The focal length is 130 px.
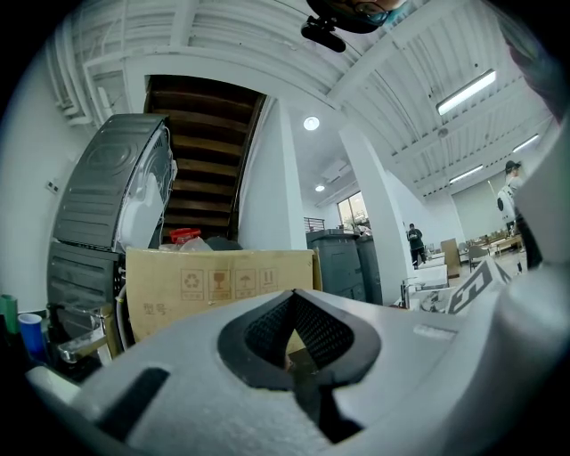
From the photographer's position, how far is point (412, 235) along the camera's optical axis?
3.734m

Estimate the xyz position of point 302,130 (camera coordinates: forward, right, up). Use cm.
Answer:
(344.5, 37.5, 278.6)

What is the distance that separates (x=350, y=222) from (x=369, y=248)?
4.982 metres

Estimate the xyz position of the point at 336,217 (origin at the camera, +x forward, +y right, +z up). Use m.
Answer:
(6.696, 2.396, 0.415)

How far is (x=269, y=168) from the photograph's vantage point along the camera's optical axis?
3.310ft

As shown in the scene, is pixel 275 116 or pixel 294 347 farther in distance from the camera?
pixel 275 116

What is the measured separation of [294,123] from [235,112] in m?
2.771

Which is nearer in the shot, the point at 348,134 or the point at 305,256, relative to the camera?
the point at 305,256

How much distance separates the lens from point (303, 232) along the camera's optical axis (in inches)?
27.12

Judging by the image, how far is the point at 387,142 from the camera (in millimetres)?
1798

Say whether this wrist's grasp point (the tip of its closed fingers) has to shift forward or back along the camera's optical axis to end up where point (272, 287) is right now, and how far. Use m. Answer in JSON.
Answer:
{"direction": "forward", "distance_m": 0.219}

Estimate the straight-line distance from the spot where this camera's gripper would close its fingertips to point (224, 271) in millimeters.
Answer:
233

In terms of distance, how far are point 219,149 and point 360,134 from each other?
5.058 feet

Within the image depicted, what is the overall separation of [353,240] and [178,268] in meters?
1.114

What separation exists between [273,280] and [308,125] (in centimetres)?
422.9

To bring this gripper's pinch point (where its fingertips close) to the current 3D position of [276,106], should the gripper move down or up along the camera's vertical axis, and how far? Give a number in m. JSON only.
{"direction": "up", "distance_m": 1.236}

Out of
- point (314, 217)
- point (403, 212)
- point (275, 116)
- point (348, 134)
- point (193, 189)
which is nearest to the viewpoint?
point (275, 116)

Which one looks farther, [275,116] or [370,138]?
[370,138]

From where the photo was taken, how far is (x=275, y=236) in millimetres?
801

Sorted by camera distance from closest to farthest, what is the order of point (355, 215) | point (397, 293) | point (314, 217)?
point (397, 293) < point (355, 215) < point (314, 217)

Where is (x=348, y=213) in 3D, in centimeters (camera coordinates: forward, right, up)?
(600.4, 277.2, 58.8)

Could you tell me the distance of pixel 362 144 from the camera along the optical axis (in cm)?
115.8

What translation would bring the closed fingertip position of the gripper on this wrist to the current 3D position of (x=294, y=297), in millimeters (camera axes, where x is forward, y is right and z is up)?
(-11, -4, -4)

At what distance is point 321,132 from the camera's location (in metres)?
3.498

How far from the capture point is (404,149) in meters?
1.876

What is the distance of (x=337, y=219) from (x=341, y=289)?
245.65 inches

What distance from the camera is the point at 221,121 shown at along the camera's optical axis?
113.7 cm
